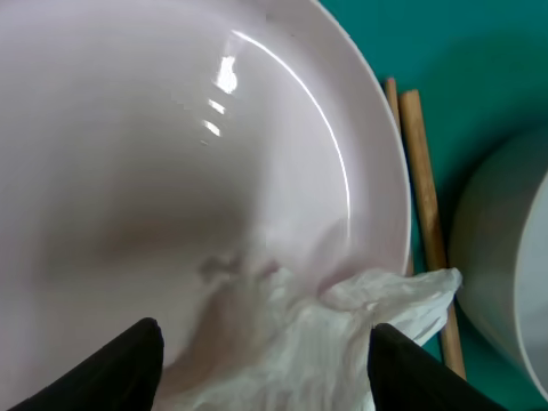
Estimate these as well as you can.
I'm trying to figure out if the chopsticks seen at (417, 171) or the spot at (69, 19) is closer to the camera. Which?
spot at (69, 19)
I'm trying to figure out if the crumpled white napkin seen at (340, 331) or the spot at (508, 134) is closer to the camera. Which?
crumpled white napkin seen at (340, 331)
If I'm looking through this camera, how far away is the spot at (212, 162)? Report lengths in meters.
0.131
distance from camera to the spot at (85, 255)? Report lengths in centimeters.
12.7
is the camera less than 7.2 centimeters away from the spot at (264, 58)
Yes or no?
No.
